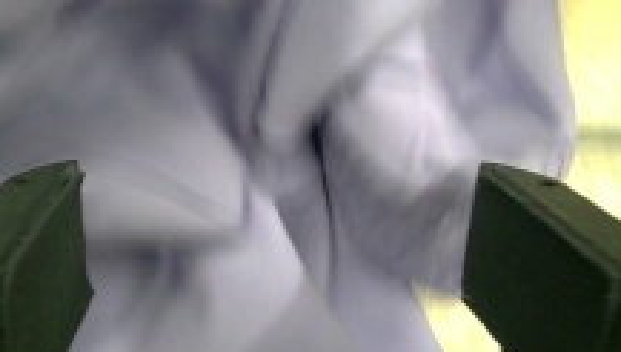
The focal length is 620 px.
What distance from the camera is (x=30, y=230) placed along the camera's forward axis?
0.076 meters

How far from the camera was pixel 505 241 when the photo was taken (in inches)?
3.61

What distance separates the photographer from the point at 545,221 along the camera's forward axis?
0.084 meters

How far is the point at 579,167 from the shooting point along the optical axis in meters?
0.191

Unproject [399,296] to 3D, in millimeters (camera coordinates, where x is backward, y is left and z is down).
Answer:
(-144, -20, 28)

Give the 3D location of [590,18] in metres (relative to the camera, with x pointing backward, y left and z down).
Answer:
(-0.208, -0.087, -0.049)

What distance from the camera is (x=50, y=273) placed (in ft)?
0.261

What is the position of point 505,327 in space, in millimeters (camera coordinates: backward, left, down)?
(-91, -27, 22)

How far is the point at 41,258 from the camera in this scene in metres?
0.077

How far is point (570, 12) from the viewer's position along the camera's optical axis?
207 mm

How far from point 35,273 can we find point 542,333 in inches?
2.58

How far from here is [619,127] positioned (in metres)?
0.198

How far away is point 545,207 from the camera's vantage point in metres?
0.087
